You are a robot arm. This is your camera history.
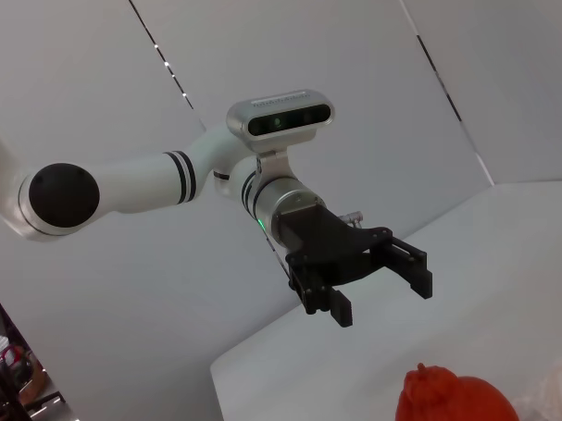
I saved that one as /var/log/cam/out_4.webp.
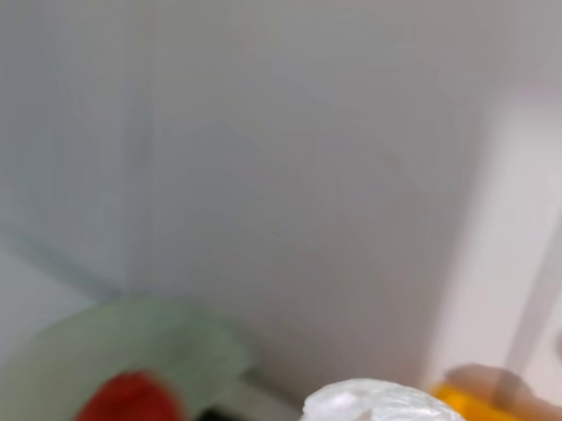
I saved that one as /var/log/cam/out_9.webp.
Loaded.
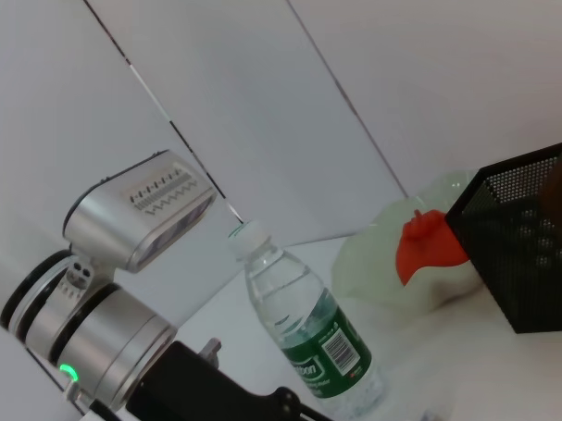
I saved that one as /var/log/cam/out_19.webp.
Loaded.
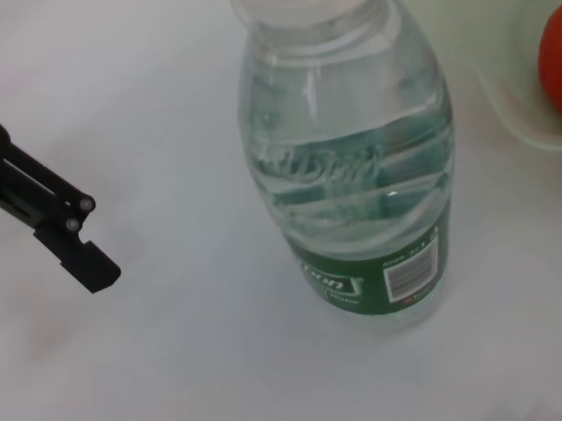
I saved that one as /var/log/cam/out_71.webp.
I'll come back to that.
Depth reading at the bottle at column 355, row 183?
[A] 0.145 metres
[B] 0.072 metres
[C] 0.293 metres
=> [A] 0.145 metres
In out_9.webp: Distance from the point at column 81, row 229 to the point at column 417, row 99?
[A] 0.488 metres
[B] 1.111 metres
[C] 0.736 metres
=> [A] 0.488 metres
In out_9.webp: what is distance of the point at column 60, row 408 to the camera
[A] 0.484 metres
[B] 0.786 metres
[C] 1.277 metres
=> [A] 0.484 metres
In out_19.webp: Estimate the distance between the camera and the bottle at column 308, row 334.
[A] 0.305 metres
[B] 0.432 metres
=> [B] 0.432 metres
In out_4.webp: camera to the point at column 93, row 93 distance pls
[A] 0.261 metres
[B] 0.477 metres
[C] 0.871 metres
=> [C] 0.871 metres
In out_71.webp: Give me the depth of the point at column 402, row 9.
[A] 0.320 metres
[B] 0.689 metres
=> [A] 0.320 metres
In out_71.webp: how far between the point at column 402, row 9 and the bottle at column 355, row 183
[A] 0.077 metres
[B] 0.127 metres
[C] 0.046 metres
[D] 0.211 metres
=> [D] 0.211 metres
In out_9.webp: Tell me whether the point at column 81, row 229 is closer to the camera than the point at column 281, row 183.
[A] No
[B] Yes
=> [A] No
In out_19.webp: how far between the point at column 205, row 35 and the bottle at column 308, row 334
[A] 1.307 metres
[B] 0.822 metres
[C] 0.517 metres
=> [C] 0.517 metres
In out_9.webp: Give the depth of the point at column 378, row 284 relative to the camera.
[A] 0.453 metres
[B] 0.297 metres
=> [A] 0.453 metres
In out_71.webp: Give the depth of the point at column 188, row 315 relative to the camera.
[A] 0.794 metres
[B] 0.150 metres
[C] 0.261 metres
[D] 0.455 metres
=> [C] 0.261 metres
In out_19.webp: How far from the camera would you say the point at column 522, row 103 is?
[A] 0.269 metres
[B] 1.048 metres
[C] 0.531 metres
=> [C] 0.531 metres
